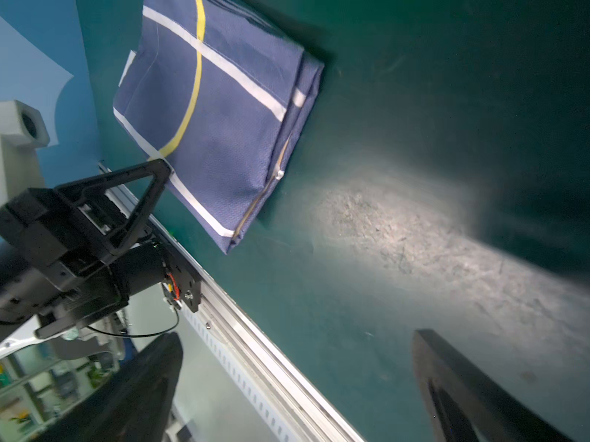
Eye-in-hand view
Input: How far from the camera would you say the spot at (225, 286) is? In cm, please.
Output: 29.9 cm
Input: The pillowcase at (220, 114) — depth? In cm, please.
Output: 19.7 cm
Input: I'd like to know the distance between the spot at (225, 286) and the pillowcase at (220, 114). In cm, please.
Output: 18.6 cm
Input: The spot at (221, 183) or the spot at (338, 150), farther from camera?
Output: The spot at (221, 183)
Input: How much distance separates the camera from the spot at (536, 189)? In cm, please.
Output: 10.9 cm
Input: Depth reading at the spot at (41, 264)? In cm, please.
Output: 16.0 cm
